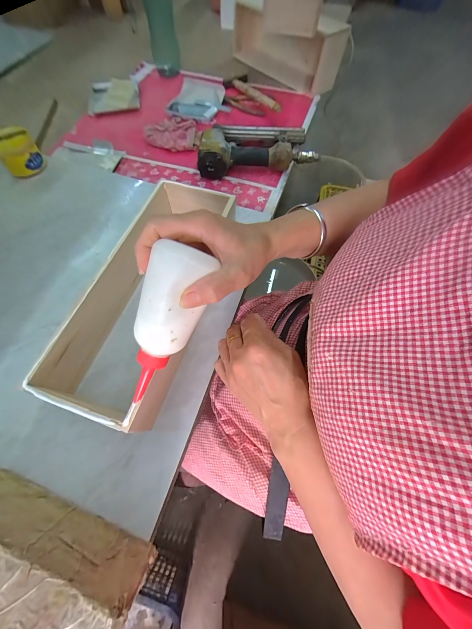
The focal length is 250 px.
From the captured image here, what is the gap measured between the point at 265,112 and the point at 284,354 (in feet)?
2.222

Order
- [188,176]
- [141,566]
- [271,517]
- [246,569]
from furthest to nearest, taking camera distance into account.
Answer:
[246,569] → [188,176] → [271,517] → [141,566]

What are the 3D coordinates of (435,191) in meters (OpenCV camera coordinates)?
(0.149, -0.094, 0.188)

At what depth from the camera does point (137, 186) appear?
47.6 cm

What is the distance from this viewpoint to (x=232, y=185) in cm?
51.9

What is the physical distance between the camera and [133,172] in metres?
0.539

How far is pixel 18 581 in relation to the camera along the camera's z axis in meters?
0.183

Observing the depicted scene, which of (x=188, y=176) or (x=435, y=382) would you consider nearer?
(x=435, y=382)

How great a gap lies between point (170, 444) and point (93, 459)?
92 mm

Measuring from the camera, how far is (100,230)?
0.435 metres

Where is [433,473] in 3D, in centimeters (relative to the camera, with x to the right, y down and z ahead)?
(9.9, 8.0, 13.4)

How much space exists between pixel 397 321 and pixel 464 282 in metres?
0.042

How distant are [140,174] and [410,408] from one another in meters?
0.626

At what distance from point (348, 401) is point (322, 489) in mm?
106

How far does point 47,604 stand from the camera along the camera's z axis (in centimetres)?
18.0

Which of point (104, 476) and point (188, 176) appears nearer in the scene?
point (104, 476)

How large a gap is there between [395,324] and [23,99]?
1.149 meters

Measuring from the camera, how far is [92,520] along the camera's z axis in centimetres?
26.8

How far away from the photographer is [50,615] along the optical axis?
0.177m

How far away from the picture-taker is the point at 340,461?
7.28 inches

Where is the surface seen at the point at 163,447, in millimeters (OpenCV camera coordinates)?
(-91, 163, 310)

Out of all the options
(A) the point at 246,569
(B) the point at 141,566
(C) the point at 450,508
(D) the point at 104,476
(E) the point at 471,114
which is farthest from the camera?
(A) the point at 246,569

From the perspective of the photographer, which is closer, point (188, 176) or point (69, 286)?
point (69, 286)
